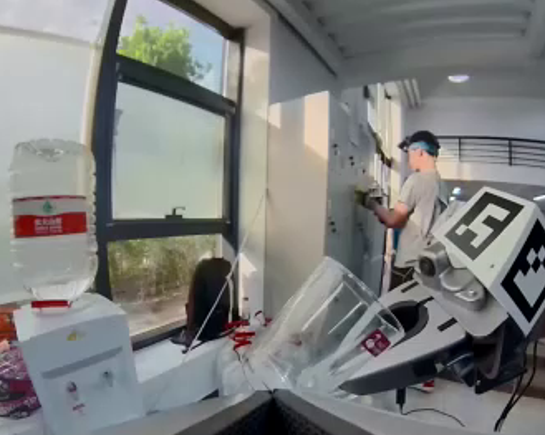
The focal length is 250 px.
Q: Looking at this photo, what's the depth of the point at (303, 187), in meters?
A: 1.503m
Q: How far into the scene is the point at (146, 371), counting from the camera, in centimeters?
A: 98.8cm
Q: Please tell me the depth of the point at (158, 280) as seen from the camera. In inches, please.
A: 59.3in
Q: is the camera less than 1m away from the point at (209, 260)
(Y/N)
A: N
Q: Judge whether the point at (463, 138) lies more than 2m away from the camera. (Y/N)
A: Y
